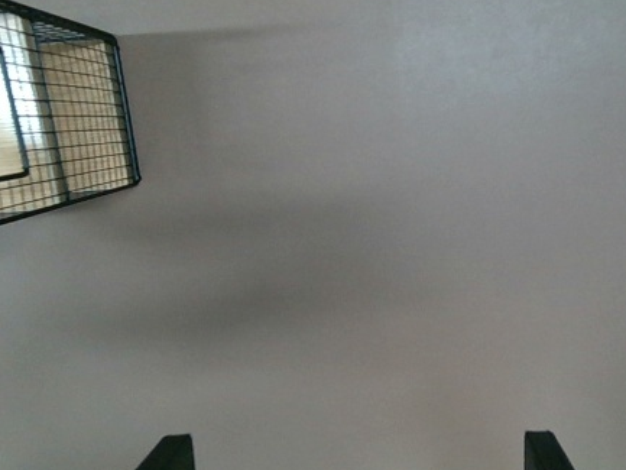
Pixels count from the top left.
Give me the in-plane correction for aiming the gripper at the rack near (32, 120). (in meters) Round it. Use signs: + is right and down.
[-0.27, -0.12]
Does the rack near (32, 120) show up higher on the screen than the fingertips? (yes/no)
yes
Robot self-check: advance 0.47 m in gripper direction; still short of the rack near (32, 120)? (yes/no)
no
